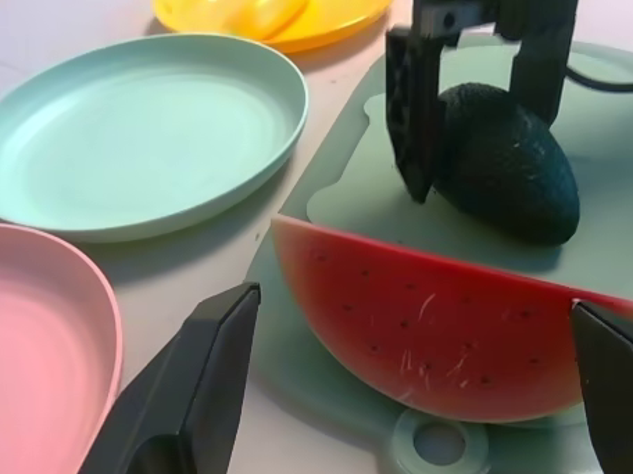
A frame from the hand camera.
Prompt: If y grows downward from the top of the photo, does the watermelon wedge have a bigger y than the avocado?
Response: Yes.

Prompt: To slip past the watermelon wedge without contact, should the gripper travel along the right or left part of the frame?
Response: Left.

